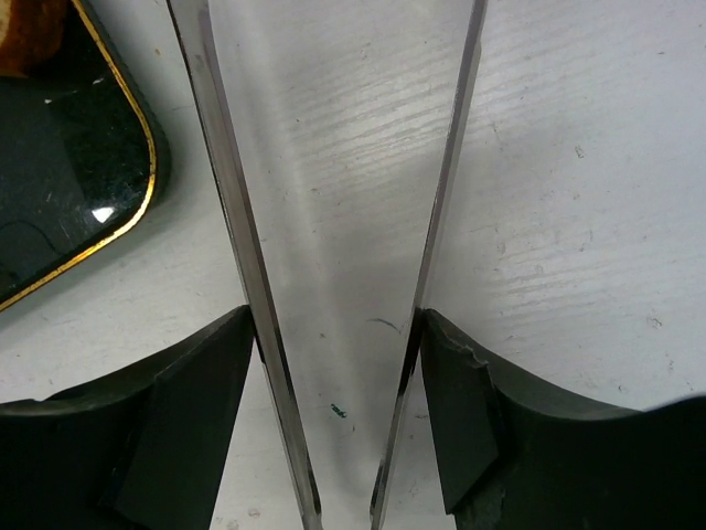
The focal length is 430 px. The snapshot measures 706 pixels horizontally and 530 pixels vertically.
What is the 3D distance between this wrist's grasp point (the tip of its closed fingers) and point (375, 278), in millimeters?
27

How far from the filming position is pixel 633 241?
14.7 centimetres

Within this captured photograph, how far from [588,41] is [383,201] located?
8.3 cm

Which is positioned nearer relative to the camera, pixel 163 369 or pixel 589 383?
pixel 163 369

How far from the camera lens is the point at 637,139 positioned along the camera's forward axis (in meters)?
0.139

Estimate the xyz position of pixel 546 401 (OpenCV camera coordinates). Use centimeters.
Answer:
(3.3, 2.2, 7.4)

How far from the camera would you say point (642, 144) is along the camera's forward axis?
139 mm

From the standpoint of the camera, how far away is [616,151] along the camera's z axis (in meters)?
0.141

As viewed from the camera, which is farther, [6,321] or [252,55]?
[6,321]

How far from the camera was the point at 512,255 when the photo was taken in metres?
0.155

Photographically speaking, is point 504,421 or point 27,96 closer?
point 504,421

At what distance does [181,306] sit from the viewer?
185 mm

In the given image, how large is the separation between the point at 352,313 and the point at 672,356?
4.62 inches

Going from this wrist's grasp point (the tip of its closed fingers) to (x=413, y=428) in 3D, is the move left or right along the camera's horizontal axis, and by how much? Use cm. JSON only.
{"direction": "right", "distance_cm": 3.1}

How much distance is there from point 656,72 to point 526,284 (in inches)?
3.06

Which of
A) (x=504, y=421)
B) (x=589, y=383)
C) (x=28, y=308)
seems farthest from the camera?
(x=28, y=308)

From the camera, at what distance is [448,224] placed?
0.157m

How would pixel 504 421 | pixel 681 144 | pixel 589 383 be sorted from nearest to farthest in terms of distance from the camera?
pixel 504 421, pixel 681 144, pixel 589 383

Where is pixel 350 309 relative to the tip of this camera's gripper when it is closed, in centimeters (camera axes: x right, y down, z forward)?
(0.5, -0.1, 2.2)

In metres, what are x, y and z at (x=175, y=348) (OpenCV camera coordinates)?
(-0.043, 0.019, 0.105)

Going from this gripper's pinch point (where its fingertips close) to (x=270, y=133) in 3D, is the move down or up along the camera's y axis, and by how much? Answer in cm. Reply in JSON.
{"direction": "up", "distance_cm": 6.8}

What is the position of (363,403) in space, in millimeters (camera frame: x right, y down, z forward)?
(4, 55, 181)

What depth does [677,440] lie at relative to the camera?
0.123ft

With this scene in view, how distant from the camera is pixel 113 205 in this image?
0.575 feet

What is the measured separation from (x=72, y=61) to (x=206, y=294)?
103mm

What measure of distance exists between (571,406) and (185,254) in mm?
154

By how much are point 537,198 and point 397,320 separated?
6.8cm
